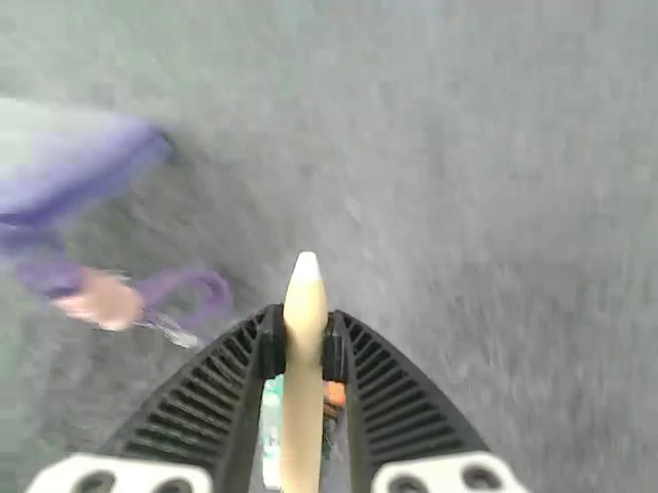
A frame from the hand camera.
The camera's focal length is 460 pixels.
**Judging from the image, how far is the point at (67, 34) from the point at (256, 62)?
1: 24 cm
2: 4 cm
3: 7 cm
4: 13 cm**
4

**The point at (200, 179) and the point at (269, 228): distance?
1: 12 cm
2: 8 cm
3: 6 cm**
3

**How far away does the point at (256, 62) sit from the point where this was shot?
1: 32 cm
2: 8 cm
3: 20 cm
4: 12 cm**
1

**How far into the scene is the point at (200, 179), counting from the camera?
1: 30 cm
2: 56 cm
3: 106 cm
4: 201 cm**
1

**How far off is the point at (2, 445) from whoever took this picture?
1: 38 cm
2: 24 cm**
2

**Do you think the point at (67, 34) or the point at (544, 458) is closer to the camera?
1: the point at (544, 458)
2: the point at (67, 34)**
1

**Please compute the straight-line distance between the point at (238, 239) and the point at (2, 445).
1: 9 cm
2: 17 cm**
2

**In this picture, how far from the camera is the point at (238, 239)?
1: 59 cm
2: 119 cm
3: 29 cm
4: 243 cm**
3

